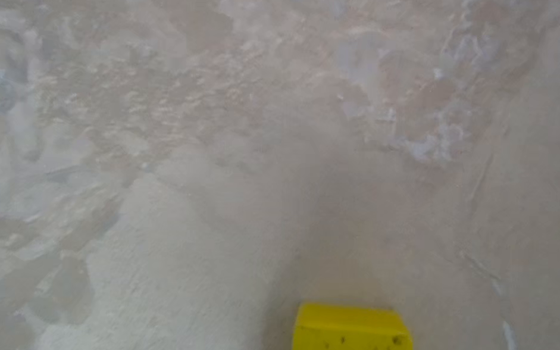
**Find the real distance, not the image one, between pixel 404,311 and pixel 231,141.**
0.068 metres

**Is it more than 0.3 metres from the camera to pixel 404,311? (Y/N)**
N

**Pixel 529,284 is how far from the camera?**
0.109 metres

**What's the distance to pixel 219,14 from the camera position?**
0.122 metres

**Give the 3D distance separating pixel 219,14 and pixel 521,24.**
0.090 metres

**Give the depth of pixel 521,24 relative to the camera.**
0.111 metres

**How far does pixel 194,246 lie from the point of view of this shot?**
0.121 metres

